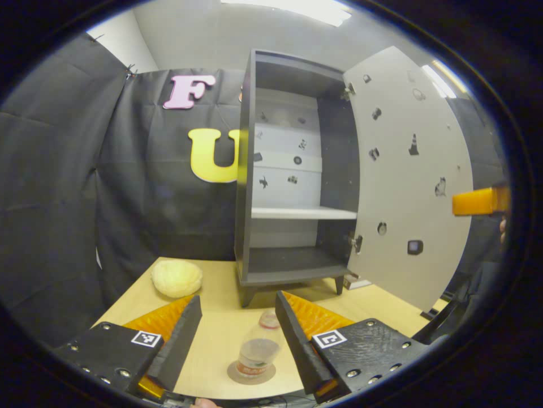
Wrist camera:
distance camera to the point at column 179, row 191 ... 83.4 cm.
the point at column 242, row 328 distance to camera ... 40.3 cm.
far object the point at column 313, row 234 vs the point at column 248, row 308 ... The point at column 313, row 234.
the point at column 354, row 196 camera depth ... 61.0 cm.
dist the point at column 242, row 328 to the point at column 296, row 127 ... 94.6 cm.
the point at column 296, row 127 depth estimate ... 80.8 cm.
